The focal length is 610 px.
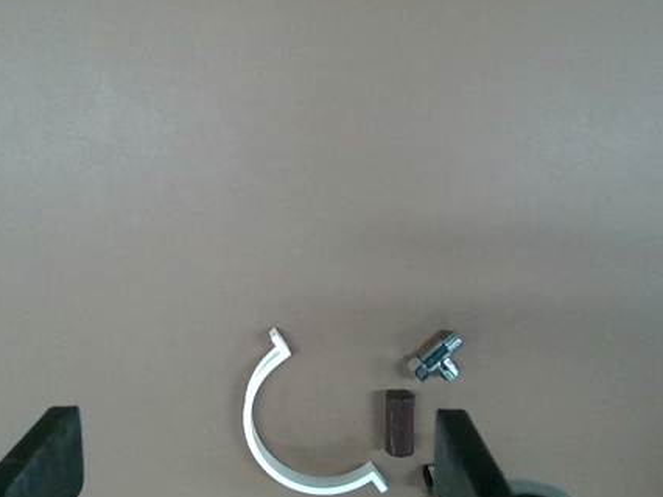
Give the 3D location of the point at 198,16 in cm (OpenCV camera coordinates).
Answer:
(-13.0, -22.7, 57.2)

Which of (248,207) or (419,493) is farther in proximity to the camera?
(419,493)

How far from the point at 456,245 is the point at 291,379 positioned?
0.218 metres

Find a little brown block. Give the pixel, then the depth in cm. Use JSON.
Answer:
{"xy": [397, 421], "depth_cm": 62.1}

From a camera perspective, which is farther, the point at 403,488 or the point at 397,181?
the point at 403,488

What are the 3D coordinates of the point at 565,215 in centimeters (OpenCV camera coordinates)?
(24.1, -3.5, 63.5)

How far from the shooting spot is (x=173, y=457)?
0.626 m

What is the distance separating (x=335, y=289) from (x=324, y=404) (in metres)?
0.121

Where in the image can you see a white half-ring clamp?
(271, 461)

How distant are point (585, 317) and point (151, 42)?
526mm

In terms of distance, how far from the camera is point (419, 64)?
60.0cm

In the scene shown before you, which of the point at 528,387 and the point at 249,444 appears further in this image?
the point at 528,387

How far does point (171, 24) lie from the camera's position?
570 mm

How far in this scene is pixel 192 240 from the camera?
59.9cm

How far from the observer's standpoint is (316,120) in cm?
59.7

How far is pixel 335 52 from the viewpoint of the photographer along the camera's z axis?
1.935ft

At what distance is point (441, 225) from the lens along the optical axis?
62.3 cm

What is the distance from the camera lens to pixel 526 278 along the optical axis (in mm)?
639

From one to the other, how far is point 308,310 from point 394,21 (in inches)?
11.93
